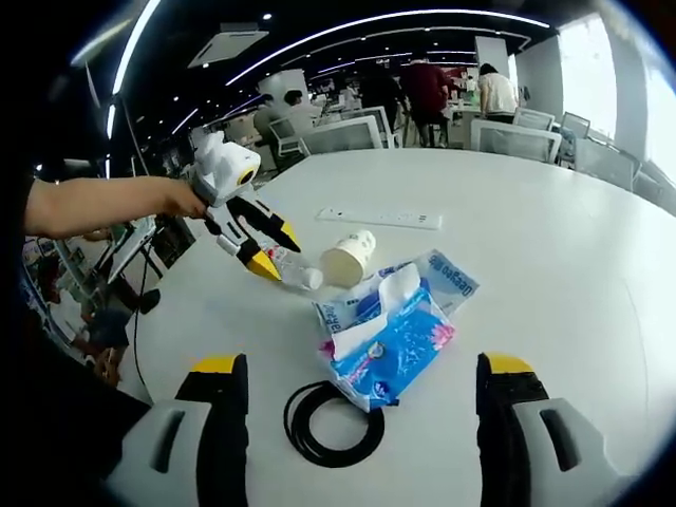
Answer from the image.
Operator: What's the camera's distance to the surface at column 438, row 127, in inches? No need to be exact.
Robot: 94 inches
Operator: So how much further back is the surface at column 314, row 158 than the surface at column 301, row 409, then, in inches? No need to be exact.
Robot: 34 inches
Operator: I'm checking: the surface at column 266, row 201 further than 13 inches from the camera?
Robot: yep
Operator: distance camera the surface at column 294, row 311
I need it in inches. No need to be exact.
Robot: 14 inches
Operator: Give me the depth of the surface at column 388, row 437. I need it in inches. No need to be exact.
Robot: 7 inches
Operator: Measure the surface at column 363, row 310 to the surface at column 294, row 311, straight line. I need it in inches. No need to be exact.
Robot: 5 inches
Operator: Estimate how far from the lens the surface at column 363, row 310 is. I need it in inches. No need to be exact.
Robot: 12 inches
